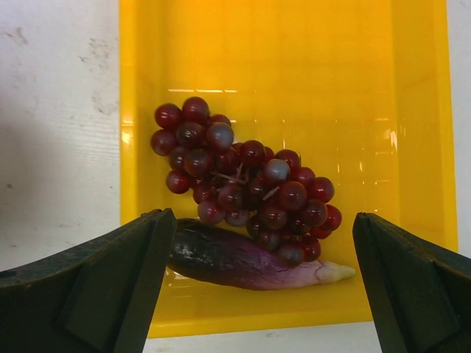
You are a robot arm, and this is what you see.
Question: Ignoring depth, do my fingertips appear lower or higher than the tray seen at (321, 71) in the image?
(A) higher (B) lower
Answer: B

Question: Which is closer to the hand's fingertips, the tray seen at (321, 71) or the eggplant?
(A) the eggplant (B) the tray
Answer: A

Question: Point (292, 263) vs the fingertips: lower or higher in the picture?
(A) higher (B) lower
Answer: B

